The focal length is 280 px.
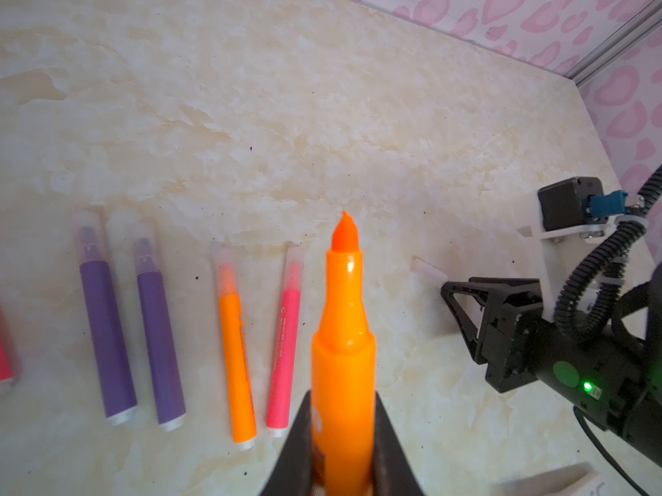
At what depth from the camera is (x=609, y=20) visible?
0.510 metres

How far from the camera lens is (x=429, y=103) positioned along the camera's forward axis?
0.386 m

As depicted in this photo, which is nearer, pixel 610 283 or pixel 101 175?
pixel 610 283

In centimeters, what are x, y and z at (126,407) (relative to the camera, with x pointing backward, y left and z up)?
(-17.4, 12.5, -9.1)

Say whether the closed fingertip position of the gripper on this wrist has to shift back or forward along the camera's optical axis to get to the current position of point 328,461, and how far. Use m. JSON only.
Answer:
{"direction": "back", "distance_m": 0.033}

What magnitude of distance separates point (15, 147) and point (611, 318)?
42.2cm

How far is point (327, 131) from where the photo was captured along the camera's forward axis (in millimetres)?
308

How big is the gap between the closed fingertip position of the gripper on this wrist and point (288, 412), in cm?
13.4

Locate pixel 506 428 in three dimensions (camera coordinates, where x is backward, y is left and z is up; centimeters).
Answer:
(-27.2, -17.5, -16.9)

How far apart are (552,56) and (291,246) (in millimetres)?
698

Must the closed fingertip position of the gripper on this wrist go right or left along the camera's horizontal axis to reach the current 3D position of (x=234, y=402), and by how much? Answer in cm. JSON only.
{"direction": "left", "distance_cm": 6.8}

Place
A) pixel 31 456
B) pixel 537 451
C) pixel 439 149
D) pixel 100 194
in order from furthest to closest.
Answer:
pixel 439 149 > pixel 537 451 > pixel 100 194 > pixel 31 456

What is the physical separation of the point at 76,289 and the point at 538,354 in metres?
0.324

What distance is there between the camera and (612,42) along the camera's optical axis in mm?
538

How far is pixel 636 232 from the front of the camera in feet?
0.509

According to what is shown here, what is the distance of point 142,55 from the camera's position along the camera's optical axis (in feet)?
0.860

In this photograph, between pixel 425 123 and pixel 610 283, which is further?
pixel 425 123

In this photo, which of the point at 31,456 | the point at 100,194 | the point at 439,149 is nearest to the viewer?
the point at 31,456

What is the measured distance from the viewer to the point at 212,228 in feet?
0.773

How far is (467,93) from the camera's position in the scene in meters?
0.427

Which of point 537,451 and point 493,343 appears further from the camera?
point 537,451

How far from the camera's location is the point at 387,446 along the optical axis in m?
0.064

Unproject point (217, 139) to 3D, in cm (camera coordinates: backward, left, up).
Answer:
(-26.1, 10.5, 9.4)

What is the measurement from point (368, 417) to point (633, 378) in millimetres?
187

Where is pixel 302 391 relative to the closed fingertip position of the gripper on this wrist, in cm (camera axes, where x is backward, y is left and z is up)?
(-12.9, 2.5, -5.6)

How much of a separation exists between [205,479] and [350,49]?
43.8 centimetres

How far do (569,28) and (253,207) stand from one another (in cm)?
68.9
